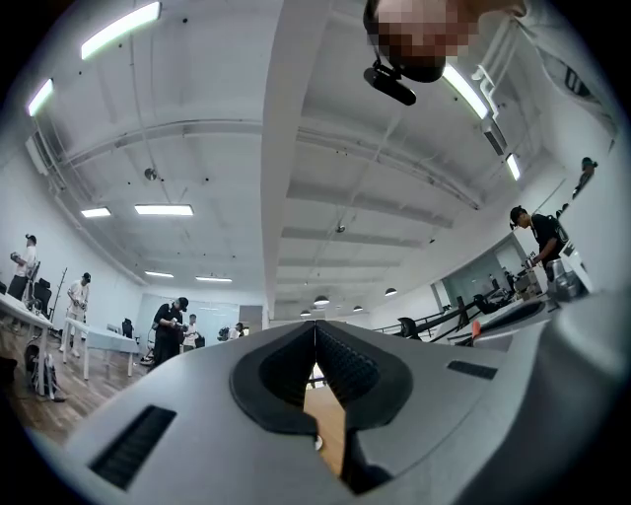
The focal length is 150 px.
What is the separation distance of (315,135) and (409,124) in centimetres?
160.0

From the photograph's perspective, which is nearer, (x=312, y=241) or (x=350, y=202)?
(x=350, y=202)

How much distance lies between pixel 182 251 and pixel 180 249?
0.128 m

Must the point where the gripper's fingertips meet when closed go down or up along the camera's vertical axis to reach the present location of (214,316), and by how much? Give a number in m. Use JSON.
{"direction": "down", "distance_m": 2.505}

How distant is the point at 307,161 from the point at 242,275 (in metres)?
5.542

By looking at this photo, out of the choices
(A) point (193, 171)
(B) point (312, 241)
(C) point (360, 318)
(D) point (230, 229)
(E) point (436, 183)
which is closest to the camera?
(A) point (193, 171)

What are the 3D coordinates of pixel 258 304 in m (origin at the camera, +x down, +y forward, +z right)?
(2.236, 5.817, -2.388)

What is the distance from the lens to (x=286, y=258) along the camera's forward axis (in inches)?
213.41

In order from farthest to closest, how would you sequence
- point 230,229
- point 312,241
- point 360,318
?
1. point 360,318
2. point 312,241
3. point 230,229

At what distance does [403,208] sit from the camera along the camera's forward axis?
12.333 feet

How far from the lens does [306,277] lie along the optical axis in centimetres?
659.4

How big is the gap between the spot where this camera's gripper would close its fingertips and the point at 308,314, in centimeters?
804.8

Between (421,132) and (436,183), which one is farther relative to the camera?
(436,183)

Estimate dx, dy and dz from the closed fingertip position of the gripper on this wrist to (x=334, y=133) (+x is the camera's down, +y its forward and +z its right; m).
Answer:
(-1.822, 1.781, 0.276)

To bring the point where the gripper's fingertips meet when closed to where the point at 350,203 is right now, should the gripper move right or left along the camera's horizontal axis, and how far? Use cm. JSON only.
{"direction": "right", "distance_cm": 78.7}

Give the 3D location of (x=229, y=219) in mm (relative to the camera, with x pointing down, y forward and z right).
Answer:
(-819, 3498, -2241)

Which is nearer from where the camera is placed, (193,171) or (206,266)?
(193,171)

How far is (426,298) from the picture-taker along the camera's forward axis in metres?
5.720

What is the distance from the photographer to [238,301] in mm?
5575

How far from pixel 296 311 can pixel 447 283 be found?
7942 millimetres

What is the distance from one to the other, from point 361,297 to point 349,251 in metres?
4.560

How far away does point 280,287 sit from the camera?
271.91 inches

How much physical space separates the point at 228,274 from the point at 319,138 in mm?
6307

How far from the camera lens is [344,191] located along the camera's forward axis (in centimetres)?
315.9

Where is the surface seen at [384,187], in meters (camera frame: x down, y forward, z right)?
(-1.453, 3.099, 1.565)

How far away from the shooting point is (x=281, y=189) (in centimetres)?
116.4

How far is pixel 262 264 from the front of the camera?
567.9 cm
